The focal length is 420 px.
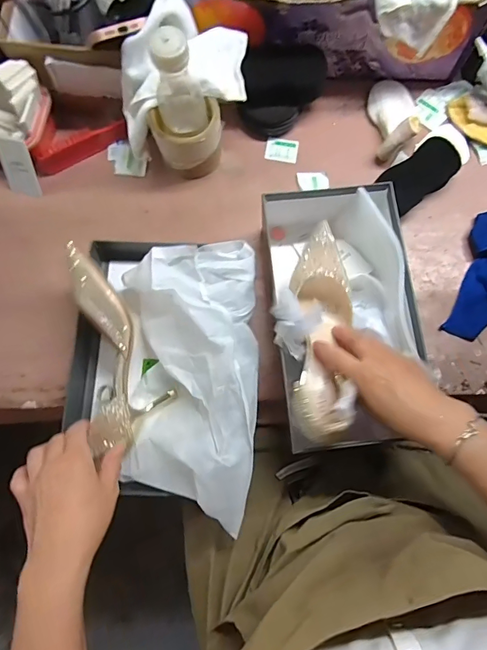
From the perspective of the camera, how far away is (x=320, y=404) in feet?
1.415

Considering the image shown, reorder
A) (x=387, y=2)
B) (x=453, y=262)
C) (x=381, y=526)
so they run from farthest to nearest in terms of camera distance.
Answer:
1. (x=453, y=262)
2. (x=387, y=2)
3. (x=381, y=526)

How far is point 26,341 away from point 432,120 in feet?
2.102

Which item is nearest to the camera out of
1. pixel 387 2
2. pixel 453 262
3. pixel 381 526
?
pixel 381 526

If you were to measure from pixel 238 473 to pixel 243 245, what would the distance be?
0.253 m

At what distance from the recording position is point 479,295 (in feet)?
1.747

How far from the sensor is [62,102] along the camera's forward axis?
0.599m

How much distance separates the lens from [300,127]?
598 mm

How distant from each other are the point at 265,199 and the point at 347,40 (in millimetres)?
255

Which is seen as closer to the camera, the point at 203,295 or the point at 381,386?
the point at 381,386

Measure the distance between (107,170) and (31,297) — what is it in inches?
8.07

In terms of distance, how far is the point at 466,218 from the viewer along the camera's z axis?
0.568m

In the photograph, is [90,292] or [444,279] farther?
[444,279]

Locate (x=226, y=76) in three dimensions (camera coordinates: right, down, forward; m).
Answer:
(-0.020, -0.307, 0.514)

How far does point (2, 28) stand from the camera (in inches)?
20.76

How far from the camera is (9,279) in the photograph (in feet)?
1.884

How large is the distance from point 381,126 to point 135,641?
3.975 ft

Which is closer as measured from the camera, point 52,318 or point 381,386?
point 381,386

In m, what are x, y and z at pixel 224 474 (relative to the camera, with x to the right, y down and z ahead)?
(-0.019, 0.152, 0.427)

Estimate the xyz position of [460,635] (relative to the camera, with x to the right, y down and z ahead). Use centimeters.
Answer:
(13.1, 18.6, 24.5)

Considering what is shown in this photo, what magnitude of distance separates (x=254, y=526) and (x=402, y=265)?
13.40 inches

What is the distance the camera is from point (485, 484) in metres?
0.347

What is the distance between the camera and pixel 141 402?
52.7cm
